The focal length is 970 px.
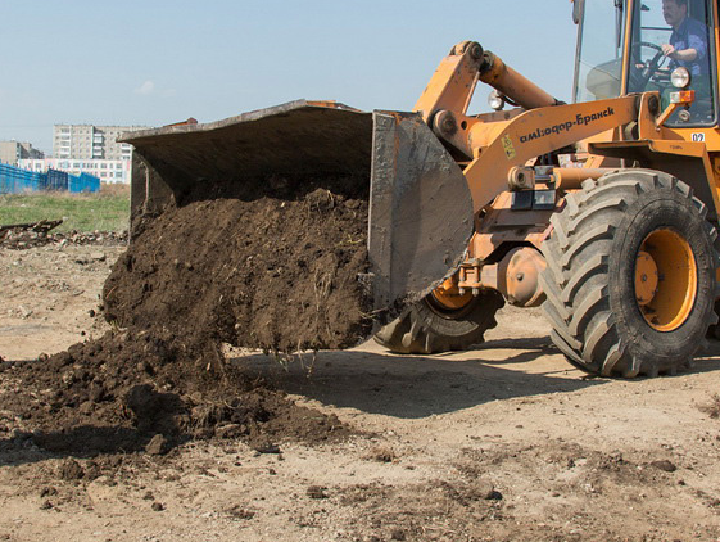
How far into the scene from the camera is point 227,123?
19.1 ft

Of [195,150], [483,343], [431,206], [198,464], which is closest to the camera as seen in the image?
[198,464]

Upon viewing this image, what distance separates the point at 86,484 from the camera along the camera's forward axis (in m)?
4.18

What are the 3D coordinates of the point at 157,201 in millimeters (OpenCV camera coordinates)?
(-1448, -499, 6861)

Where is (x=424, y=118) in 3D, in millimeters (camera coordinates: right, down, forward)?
(406, -969, 6187)

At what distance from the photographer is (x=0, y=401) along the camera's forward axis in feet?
17.6

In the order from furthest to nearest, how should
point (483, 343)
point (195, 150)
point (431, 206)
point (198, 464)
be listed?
point (483, 343), point (195, 150), point (431, 206), point (198, 464)

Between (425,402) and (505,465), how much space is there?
1432 mm

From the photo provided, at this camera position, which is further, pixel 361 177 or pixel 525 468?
pixel 361 177

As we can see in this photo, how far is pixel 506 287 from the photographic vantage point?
6.70m

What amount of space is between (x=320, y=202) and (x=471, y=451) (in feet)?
5.75

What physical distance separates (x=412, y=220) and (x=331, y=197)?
2.03 ft

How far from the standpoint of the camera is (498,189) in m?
6.58

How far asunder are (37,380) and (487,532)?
123 inches

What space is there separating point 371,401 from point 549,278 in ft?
4.71

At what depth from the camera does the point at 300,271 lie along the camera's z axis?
5462 mm

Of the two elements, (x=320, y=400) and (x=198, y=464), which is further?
(x=320, y=400)

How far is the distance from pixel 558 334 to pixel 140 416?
115 inches

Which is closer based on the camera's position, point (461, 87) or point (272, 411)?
point (272, 411)

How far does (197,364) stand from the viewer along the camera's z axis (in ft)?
18.5

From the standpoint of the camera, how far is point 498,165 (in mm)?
6497

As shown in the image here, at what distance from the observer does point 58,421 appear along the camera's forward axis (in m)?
4.97

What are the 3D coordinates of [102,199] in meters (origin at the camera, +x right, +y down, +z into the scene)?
(-10.94, -3.01, 40.62)
